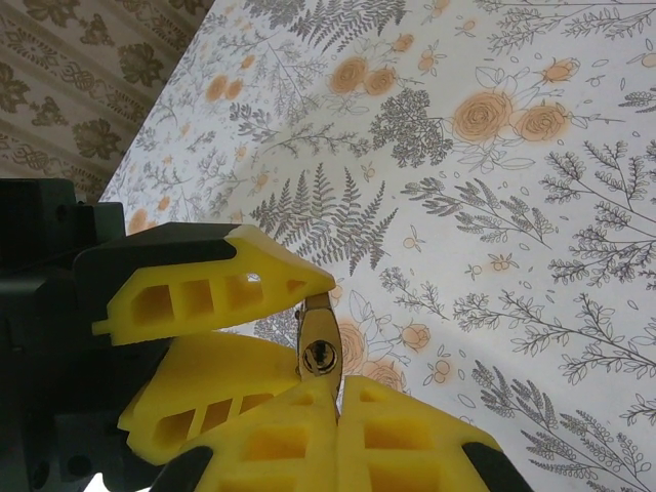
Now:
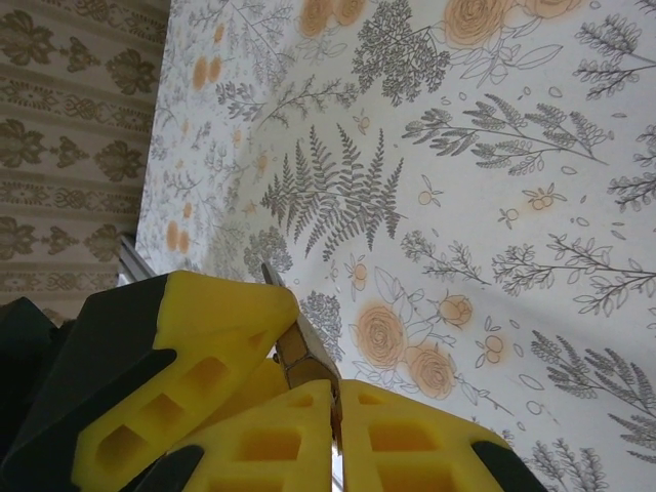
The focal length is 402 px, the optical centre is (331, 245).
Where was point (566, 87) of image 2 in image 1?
[532, 189]
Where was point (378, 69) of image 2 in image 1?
[392, 135]
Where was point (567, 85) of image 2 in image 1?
[533, 188]
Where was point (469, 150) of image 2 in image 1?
[454, 215]
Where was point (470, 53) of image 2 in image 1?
[469, 147]
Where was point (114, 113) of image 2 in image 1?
[109, 93]
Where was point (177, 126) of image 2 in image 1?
[176, 126]
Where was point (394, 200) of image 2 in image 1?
[381, 239]
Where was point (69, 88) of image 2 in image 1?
[74, 56]
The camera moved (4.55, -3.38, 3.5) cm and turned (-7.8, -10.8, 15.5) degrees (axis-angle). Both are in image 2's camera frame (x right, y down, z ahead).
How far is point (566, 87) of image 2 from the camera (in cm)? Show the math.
Match in image 1: (532, 189)
Lens distortion: small
Without the rotation = (532, 189) rotated by (7.8, 10.8, -15.5) degrees = (613, 49)
Disparity in x = 613 - 566 = 47 px
Pixels from centre = 613 - 331 = 282 px
Depth = (focal length * move right - pixels from centre * move ahead) / disparity = (402 * 4.55 - 282 * 3.5) / 47 = (1829.1 - 987) / 47 = 842.1 / 47 = 17.9 cm
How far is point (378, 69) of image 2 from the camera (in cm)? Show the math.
Match in image 1: (392, 135)
Lens distortion: small
Without the rotation = (392, 135) rotated by (7.8, 10.8, -15.5) degrees = (434, 43)
Disparity in x = 434 - 378 = 56 px
Pixels from centre = 434 - 331 = 103 px
Depth = (focal length * move right - pixels from centre * move ahead) / disparity = (402 * 4.55 - 103 * 3.5) / 56 = (1829.1 - 360.5) / 56 = 1468.6 / 56 = 26.2 cm
